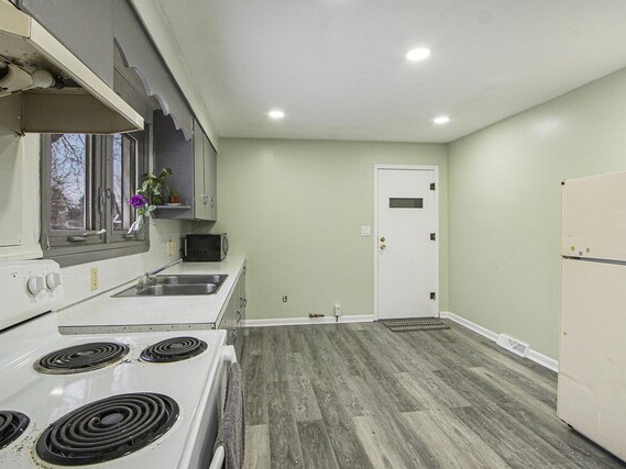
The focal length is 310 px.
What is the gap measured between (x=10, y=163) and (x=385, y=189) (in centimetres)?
380

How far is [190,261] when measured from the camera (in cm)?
330

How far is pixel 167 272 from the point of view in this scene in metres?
2.48

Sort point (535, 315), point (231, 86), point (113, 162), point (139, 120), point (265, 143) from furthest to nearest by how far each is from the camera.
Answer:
point (265, 143), point (535, 315), point (231, 86), point (113, 162), point (139, 120)

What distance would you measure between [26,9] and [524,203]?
3.65 metres

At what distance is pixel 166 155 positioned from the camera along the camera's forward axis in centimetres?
265

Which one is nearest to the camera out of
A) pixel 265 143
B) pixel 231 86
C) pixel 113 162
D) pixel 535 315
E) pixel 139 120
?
pixel 139 120

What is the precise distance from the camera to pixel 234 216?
3.97 meters

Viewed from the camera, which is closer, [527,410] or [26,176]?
[26,176]

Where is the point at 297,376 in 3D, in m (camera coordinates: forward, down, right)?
(2.64, 1.19, -0.14)

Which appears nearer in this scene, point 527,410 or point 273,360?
point 527,410

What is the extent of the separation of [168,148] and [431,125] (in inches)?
109

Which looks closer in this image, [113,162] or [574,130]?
[113,162]

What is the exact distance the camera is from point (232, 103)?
2.89m

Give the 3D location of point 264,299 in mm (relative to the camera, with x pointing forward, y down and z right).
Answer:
(4004, 833, -629)

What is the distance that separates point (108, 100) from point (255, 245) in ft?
10.6

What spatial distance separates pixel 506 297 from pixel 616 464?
1.76 metres

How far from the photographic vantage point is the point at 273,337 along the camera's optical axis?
357 centimetres

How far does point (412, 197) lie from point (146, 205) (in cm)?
331

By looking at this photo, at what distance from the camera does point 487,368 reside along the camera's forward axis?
2826mm

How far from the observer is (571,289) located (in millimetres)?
1964

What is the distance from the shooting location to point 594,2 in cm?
165

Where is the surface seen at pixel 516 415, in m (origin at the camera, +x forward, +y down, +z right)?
(2.13, 1.21, 1.35)
